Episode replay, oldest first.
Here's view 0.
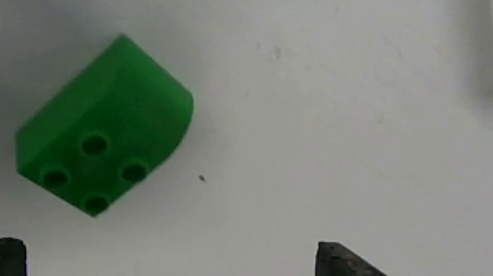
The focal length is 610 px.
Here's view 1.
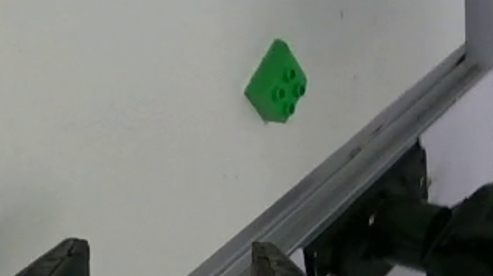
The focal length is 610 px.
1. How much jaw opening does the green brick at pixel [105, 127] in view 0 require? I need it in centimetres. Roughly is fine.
5
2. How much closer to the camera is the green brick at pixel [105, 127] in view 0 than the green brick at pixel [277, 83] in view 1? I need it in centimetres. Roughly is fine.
23
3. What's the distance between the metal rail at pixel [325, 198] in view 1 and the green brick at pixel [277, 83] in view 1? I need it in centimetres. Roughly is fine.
14
